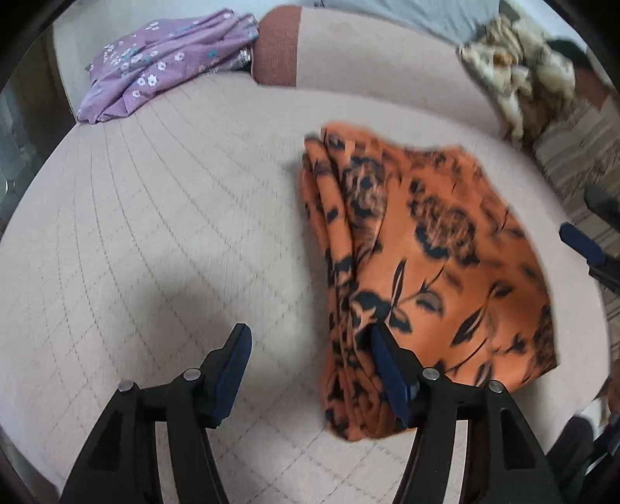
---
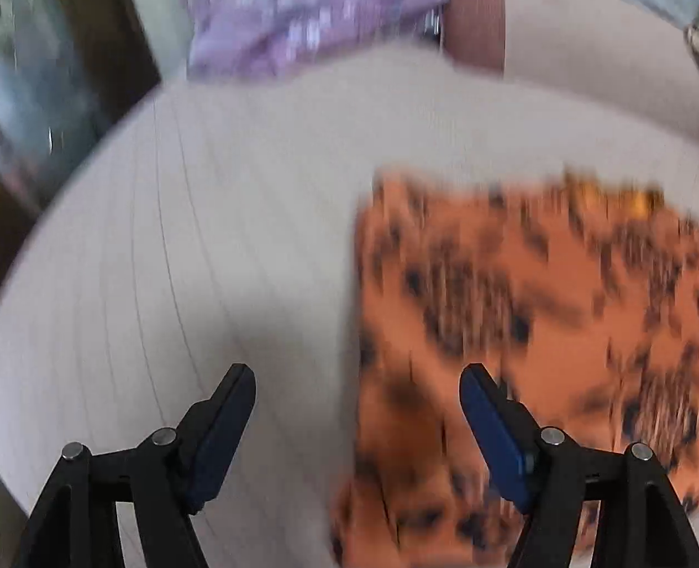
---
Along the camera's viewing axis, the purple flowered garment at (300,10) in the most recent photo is 41 cm out.
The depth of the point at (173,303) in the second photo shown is 24 cm.
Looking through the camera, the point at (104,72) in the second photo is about 61 cm away.
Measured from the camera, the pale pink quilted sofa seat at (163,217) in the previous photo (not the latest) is 20 cm away.
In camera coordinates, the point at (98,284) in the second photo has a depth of 26 cm.
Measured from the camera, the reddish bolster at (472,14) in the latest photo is 42 cm away.
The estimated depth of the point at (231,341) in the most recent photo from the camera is 22 cm.
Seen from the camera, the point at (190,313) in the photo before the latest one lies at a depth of 16 cm.
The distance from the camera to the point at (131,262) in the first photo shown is 17 cm.
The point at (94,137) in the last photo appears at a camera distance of 67 cm.
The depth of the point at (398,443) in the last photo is 15 cm.
